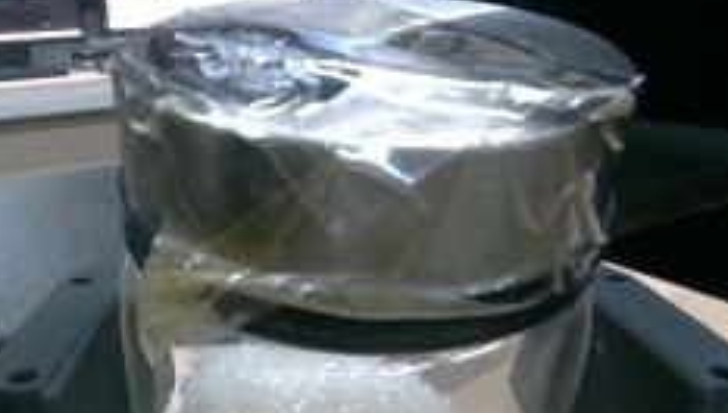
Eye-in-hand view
What's the z-distance of the jar at column 360, row 192 from the camera? Report lengths in centimetres. -> approx. 5.4 centimetres
Is the distance from the camera to pixel column 67, row 367 greater than the distance to pixel column 92, row 161? Answer yes or no. -> no
what's the real distance pixel column 645, row 377 to pixel column 67, row 367
Report lengths in centimetres. -> approx. 6.4 centimetres
I'd like the distance from the camera to pixel column 645, row 377. Report lengths in centimetres. -> approx. 8.0 centimetres
How far is pixel column 170, row 79 from where the picture was taken? Report lengths in centimetres. -> approx. 6.2 centimetres
What is the true 3D distance from pixel column 92, row 161 to the jar at column 360, row 192? Report lengths in centimetres. -> approx. 138.1 centimetres
Give the depth of pixel column 14, row 136 relative to the camera. Report lengths in centimetres. -> approx. 123.4 centimetres
